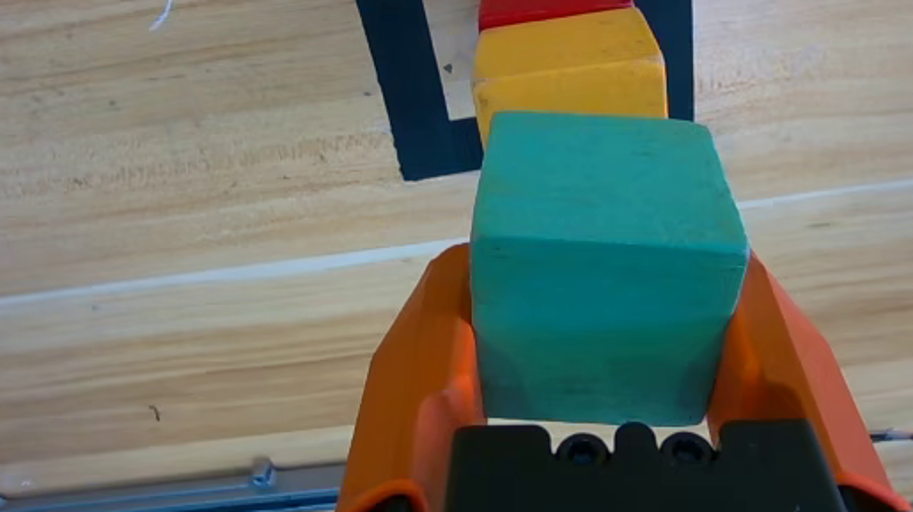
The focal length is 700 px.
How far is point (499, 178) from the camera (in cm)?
11.3
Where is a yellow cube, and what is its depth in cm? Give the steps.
Pixel: (591, 61)
Opposite edges: (474, 88), (661, 59)
Apparent size = √((661 - 474)² + (88 - 59)²) = 189 px
Real size ≈ 3.9 cm
Depth = focal length · real size / apparent size = 700 · 3.9 / 189 = 14.4 cm
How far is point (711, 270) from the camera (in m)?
0.104
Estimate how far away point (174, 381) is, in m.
0.296
